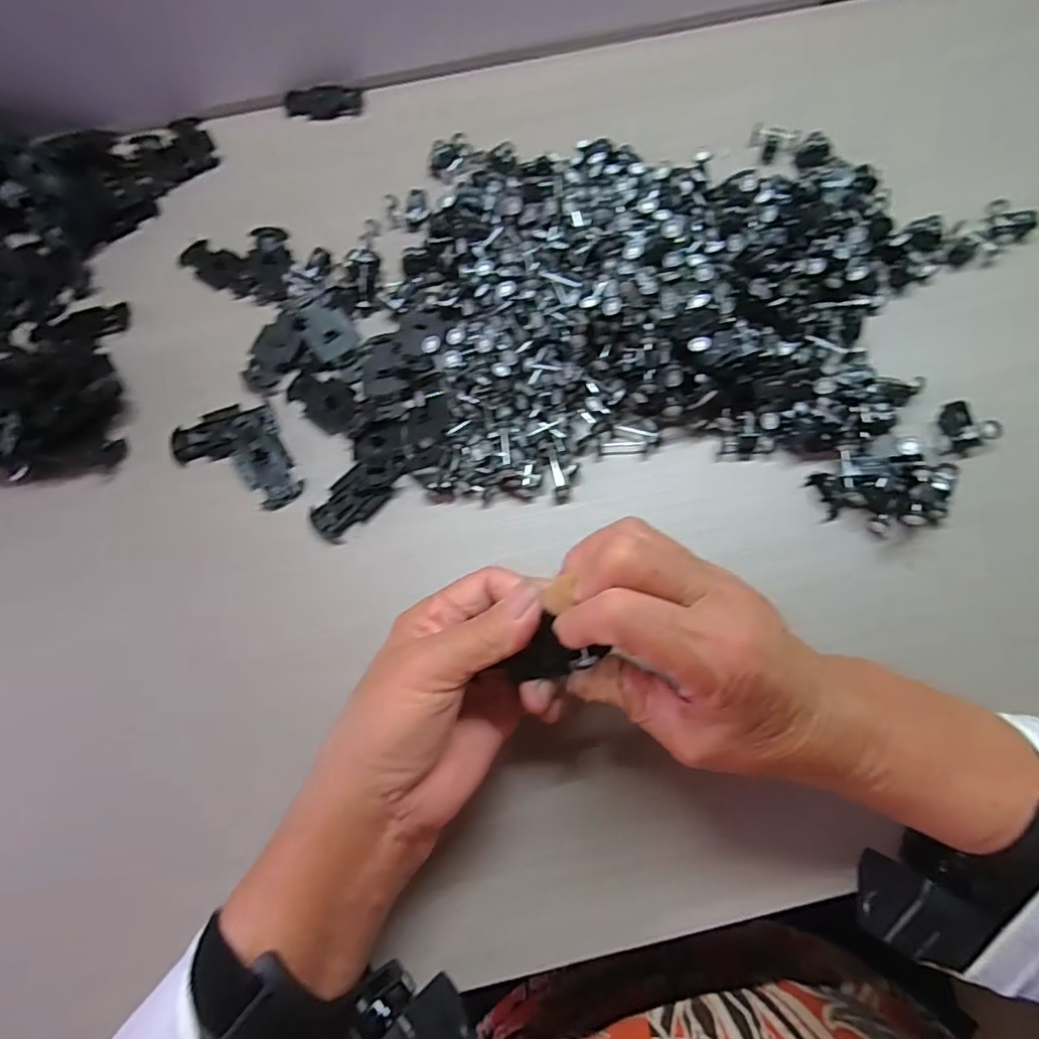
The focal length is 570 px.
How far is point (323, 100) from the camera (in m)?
0.453
